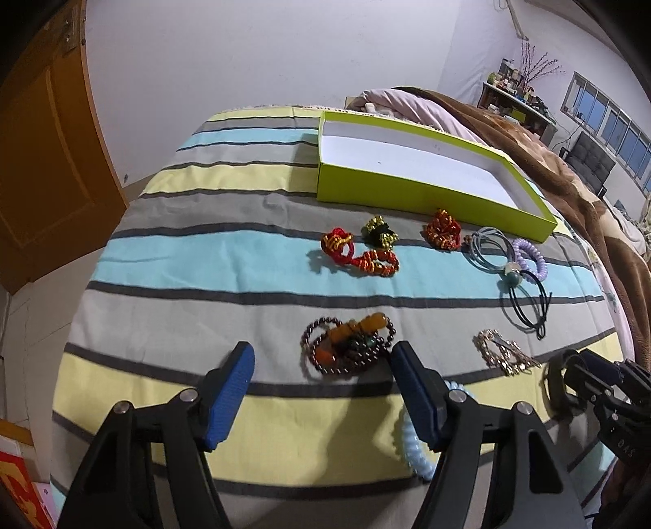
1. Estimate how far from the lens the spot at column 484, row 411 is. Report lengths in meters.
Its depth is about 0.066m.
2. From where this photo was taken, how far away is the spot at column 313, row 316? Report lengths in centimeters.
The camera is 13.4cm from the spot at column 313, row 316.
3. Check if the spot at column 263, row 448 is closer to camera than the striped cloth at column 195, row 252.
yes
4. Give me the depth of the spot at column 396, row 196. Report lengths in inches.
Roughly 7.1in from the viewpoint.
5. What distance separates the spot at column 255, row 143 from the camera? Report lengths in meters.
It's roughly 0.249m from the lens.
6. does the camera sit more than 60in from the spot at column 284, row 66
no
